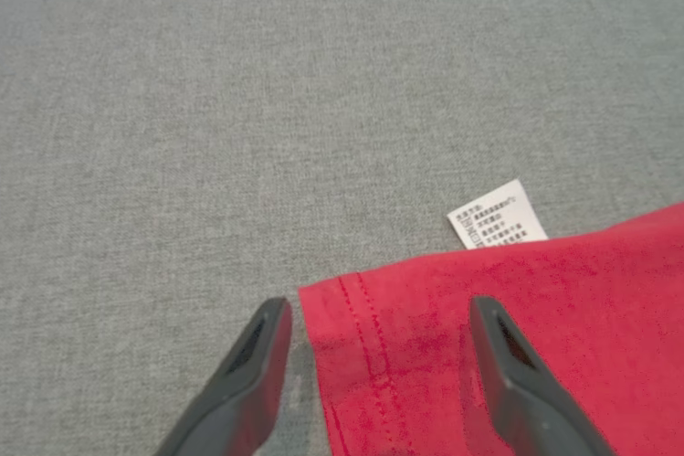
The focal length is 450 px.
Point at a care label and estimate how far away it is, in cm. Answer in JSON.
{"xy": [498, 214], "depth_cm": 15.1}
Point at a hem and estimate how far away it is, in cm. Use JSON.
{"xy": [355, 367], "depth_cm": 12.2}
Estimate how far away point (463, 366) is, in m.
0.126
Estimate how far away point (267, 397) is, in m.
0.083
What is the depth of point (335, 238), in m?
0.148
